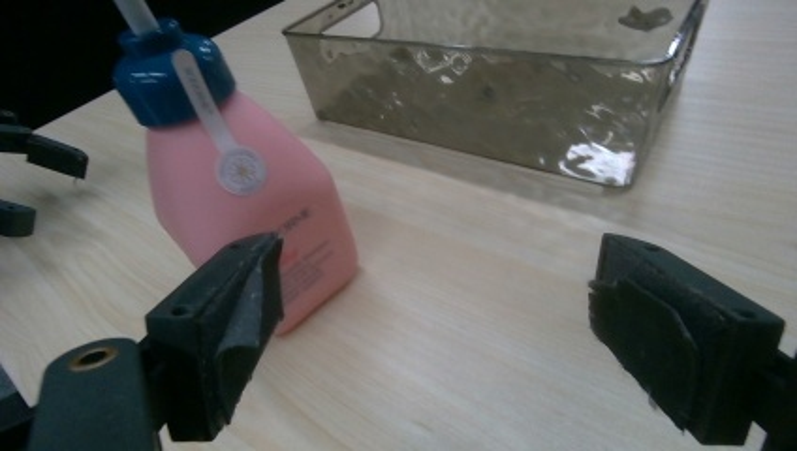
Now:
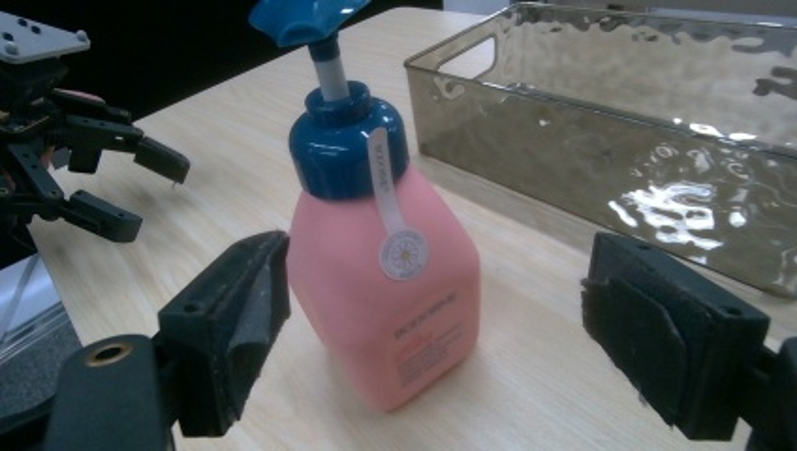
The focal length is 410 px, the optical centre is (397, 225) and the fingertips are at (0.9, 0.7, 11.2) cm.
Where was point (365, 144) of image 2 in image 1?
[173, 66]
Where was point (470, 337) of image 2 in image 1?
[348, 259]
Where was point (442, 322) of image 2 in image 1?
[305, 239]
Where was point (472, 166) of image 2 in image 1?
[363, 122]
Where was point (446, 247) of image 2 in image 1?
[286, 163]
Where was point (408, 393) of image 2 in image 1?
[296, 317]
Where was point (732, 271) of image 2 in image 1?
[585, 175]
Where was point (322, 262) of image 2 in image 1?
[171, 188]
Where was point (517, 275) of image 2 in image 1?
[401, 207]
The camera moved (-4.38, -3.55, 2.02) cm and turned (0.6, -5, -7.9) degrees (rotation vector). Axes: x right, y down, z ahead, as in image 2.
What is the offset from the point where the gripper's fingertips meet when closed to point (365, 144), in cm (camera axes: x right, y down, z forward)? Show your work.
Match in image 1: (173, 66)
Lens distortion: small
Without the rotation = (173, 66) rotated by (-0.6, 5, 7.9) degrees = (240, 52)
Shift in x = 240 - 365 = -125 px
Pixels from centre = 240 - 397 = -157 px
Depth = (focal length * move right - pixels from centre * move ahead) / shift = (410 * (-4.38) - (-157) * 2.02) / (-125) = (-1795.8 - (-317.14)) / (-125) = -1478.66 / (-125) = 11.8 cm
Right of the camera = (x - centre x) * depth / focal length = (365 - 397) * 11.8 / 410 = -0.9 cm
Down from the camera = (y - centre y) * depth / focal length = (144 - 225) * 11.8 / 410 = -2.3 cm
From the fingertips = (right, down, depth) - fingertips = (-0.9, -2.3, 11.8) - (0.9, 0.7, 11.2) = (-1.8, -3.0, 0.6) cm
Is that point where the fingertips would close? no
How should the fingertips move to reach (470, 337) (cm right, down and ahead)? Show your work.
Match in image 1: (348, 259)
Lens distortion: small
Without the rotation = (348, 259) rotated by (-0.6, 5, 7.9) degrees = (379, 258)
Shift in x = 379 - 470 = -91 px
Pixels from centre = 379 - 397 = -18 px
Depth = (focal length * move right - pixels from centre * move ahead) / shift = (410 * (-4.38) - (-18) * 2.02) / (-91) = (-1795.8 - (-36.36)) / (-91) = -1759.44 / (-91) = 19.3 cm
Right of the camera = (x - centre x) * depth / focal length = (470 - 397) * 19.3 / 410 = 3.4 cm
Down from the camera = (y - centre y) * depth / focal length = (337 - 225) * 19.3 / 410 = 5.3 cm
From the fingertips = (right, down, depth) - fingertips = (3.4, 5.3, 19.3) - (0.9, 0.7, 11.2) = (2.5, 4.6, 8.1) cm
Is that point where the fingertips would close? no
